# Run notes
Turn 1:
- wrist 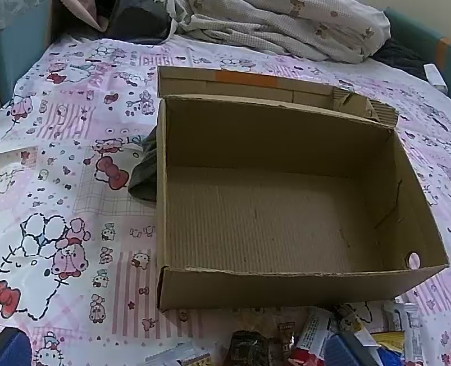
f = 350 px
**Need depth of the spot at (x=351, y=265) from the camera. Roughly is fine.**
373 millimetres

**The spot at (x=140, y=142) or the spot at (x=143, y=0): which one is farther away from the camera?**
the spot at (x=143, y=0)

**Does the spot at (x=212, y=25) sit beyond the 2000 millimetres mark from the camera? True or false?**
false

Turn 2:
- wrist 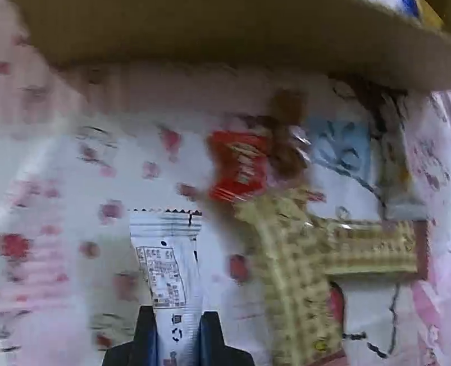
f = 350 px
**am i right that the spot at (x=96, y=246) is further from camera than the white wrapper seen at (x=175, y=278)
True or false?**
true

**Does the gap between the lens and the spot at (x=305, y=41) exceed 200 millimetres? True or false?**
false

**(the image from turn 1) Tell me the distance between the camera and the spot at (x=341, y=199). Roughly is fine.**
435 millimetres

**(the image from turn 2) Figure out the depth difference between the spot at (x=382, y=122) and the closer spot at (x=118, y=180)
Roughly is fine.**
59 millimetres

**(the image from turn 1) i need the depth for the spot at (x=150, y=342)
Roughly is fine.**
268 millimetres

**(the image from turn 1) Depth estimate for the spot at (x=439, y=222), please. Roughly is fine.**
465 millimetres

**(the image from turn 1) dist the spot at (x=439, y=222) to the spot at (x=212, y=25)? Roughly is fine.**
861 millimetres

